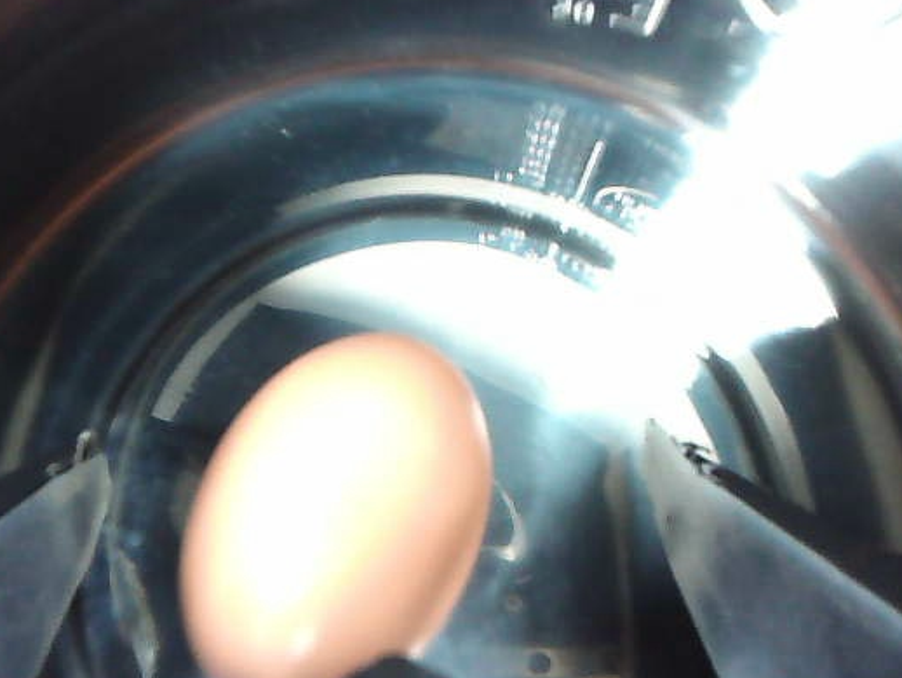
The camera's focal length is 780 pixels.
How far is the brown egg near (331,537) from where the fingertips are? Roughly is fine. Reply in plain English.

3 cm from the fingertips.

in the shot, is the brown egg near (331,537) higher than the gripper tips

No.

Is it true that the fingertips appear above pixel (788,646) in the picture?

Yes.

